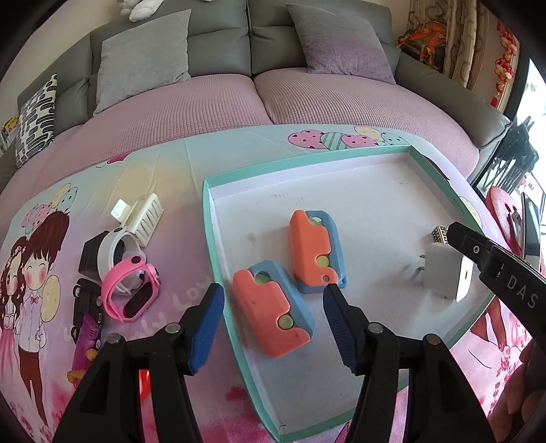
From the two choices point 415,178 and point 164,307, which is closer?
point 164,307

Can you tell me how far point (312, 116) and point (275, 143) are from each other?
0.580ft

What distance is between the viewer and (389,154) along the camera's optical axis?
0.241m

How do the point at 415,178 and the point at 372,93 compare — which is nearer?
the point at 415,178

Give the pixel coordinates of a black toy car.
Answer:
[85,306]

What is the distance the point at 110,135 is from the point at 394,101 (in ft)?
2.529

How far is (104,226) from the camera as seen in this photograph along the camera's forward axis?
199 millimetres

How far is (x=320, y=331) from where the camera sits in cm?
14.7

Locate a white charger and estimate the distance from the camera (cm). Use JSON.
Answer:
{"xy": [443, 269], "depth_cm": 12.7}

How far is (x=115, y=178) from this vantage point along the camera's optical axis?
0.247 m

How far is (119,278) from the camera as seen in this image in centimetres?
12.3

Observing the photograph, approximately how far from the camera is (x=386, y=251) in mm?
181

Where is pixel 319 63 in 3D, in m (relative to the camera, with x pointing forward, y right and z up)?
(0.530, 0.163, 0.591)

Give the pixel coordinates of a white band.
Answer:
(109,252)

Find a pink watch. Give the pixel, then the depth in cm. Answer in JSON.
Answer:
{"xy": [131, 290], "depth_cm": 16.3}

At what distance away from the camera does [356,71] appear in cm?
56.1

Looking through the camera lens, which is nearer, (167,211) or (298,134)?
(167,211)

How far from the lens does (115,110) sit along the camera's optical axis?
0.442 m

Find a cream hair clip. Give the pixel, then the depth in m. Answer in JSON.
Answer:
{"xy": [141, 212], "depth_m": 0.176}

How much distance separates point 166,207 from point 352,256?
7.94 inches

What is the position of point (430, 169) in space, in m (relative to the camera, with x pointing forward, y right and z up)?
(0.220, 0.220, 0.090)

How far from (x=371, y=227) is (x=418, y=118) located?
48.9 cm
